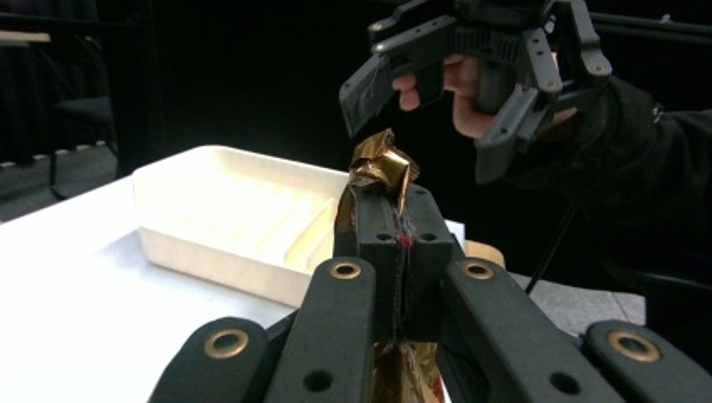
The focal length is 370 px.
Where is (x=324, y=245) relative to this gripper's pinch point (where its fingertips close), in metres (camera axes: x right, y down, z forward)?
(-0.039, 0.034, 0.226)

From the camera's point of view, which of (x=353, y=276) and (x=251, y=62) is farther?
(x=251, y=62)

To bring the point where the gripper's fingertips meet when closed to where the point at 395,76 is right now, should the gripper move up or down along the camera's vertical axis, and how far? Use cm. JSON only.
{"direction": "up", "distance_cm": 7.8}

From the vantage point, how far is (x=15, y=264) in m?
0.342

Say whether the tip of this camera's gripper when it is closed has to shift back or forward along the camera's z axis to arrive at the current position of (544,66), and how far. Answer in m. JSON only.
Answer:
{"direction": "forward", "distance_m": 0.056}

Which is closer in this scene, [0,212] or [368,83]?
[368,83]

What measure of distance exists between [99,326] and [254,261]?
0.130 metres

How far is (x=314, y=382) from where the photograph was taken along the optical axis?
50 millimetres

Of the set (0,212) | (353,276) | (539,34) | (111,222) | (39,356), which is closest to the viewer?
(353,276)

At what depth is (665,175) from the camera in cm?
30.5

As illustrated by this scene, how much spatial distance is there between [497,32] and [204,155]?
1.157 feet

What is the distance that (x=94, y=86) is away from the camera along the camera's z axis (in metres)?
2.188

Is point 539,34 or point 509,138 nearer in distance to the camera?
point 509,138

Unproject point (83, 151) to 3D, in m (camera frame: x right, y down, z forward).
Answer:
(-1.695, -0.310, 2.242)

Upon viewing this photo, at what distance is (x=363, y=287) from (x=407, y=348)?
0.094ft

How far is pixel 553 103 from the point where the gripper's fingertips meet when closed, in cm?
10.7

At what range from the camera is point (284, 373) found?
49mm

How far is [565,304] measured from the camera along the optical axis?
1261mm

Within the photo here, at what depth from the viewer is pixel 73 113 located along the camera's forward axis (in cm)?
150.9

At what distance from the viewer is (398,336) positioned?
0.283ft

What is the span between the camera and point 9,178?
73.36 inches

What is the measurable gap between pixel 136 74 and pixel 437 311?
1.500 meters

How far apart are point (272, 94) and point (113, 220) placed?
0.707 meters

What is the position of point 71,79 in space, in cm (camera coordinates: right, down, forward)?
(-164.2, -70.4, 208.2)

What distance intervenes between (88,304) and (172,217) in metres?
0.098

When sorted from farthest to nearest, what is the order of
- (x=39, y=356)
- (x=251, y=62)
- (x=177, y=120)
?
(x=177, y=120), (x=251, y=62), (x=39, y=356)

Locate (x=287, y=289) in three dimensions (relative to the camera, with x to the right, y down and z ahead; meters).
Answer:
(-0.061, 0.078, 0.323)
